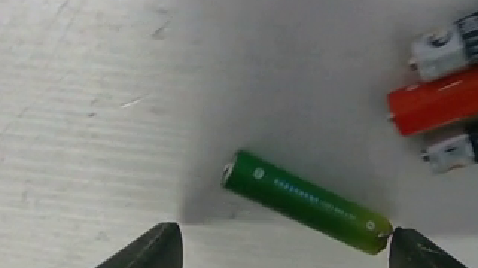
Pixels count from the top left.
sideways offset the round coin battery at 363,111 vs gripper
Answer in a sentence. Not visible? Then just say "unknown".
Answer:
unknown
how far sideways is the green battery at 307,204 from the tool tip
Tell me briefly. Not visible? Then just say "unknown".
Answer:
Something like 0.6 cm right.
